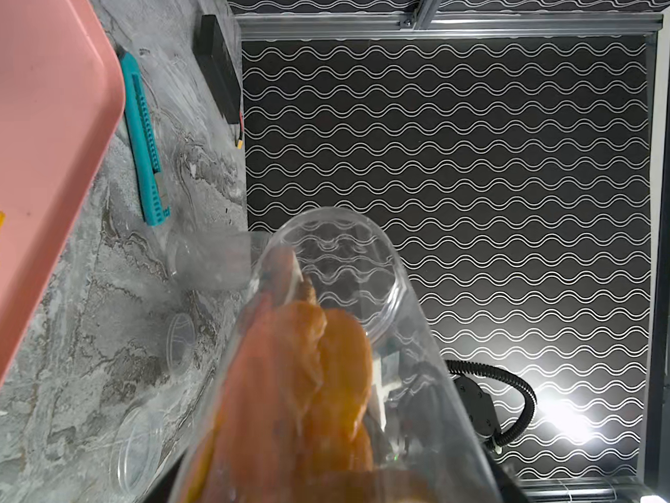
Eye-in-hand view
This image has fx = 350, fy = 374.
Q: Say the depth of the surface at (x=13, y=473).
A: It's roughly 201 millimetres from the lens.
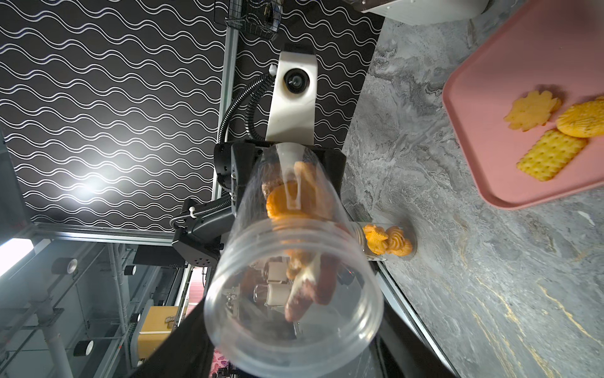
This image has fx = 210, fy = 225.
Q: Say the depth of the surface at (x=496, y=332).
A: It's roughly 259 millimetres from the lens.
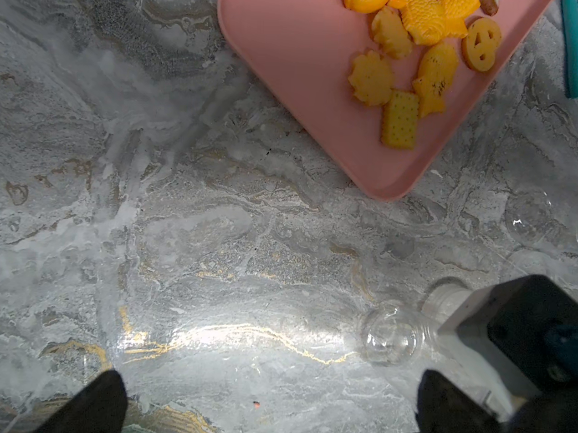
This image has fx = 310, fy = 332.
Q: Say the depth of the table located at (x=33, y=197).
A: It's roughly 208 millimetres from the lens.
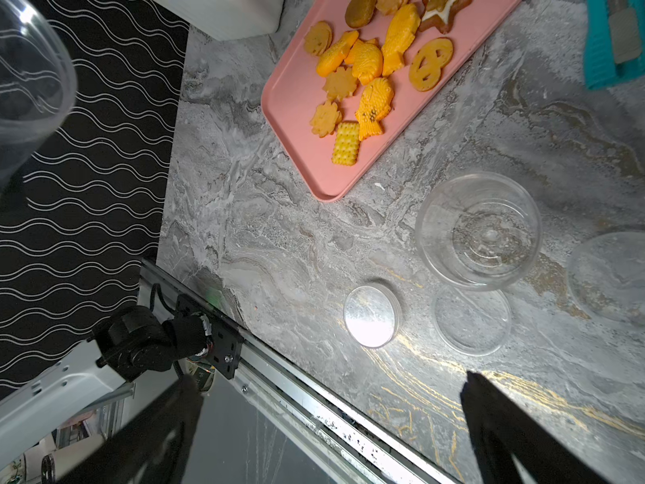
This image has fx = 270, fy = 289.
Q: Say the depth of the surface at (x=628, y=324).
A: It's roughly 186 millimetres from the lens.
